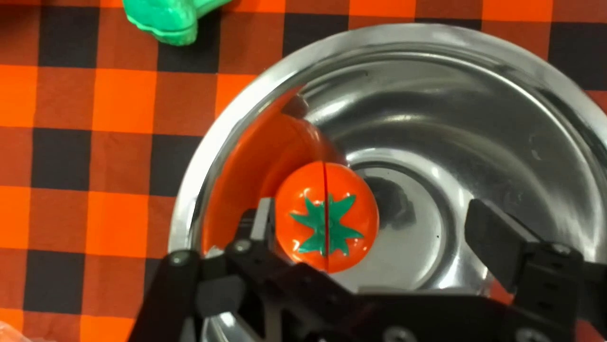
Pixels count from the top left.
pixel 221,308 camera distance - 11 centimetres
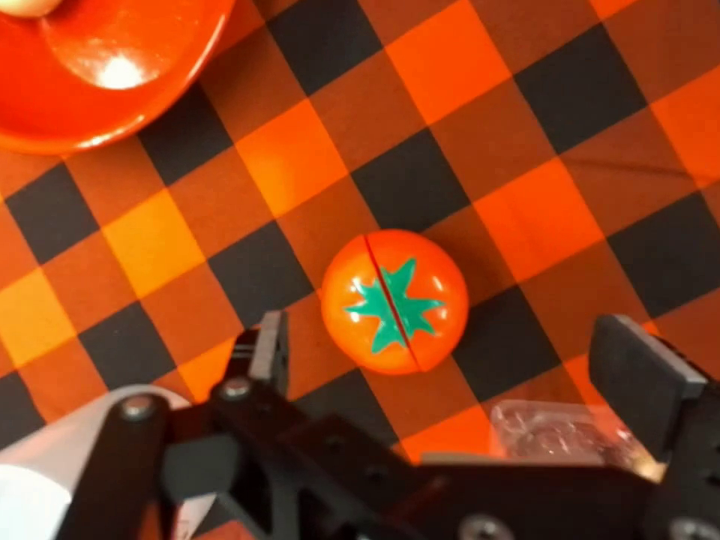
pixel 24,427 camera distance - 28 centimetres
